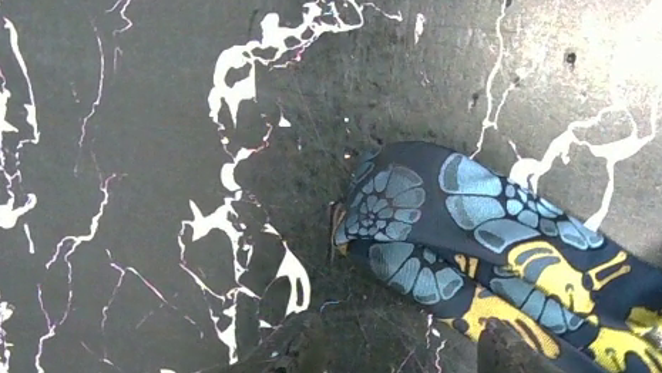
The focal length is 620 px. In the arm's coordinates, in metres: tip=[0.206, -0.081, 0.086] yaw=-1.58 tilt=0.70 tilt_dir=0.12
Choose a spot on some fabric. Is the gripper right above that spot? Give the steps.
Fabric: at (457, 237)
Where the gripper would land: (421, 274)
Error right in the picture ≈ 0.013 m
Error up in the picture ≈ 0.015 m
Picture right, in the arm's axes = (cos(yaw), sin(yaw)) = (cos(-1.58), sin(-1.58)) = (-0.009, -1.000)
Picture up, in the arm's axes = (-sin(yaw), cos(yaw)) = (1.000, -0.009)
Move = error right · picture right + error up · picture up = 0.013 · (-0.009, -1.000) + 0.015 · (1.000, -0.009) = (0.015, -0.013) m
Target = tip + move = (0.206, -0.081) + (0.015, -0.013) = (0.221, -0.094) m
Length of the move = √(0.015² + (-0.013)²) = 0.01985 m
Lined up (within 0.02 m)? 0.01985 < 0.02, so yes
